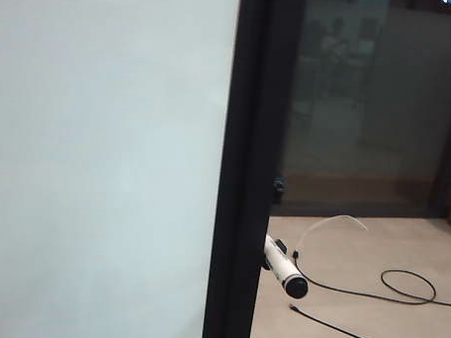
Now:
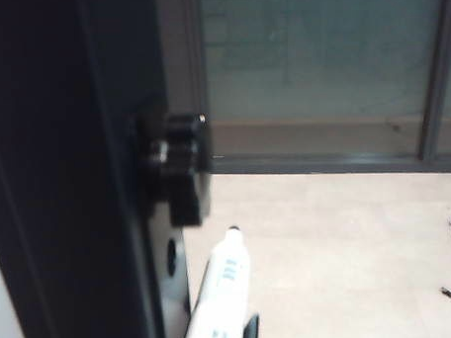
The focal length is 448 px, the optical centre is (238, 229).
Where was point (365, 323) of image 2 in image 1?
hidden
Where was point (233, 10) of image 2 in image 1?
hidden
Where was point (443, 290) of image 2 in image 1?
[291, 306]
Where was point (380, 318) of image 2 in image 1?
hidden
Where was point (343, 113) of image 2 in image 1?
hidden
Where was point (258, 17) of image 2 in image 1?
hidden
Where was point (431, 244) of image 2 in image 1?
hidden
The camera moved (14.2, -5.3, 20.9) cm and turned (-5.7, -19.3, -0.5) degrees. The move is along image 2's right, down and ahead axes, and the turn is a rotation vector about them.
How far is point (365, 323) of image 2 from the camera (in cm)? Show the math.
Same point in image 1: hidden, so can't triangulate
Estimated depth ≈ 131.3 cm
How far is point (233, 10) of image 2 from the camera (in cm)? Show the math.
Same point in image 1: hidden, so can't triangulate
Estimated depth ≈ 181.1 cm
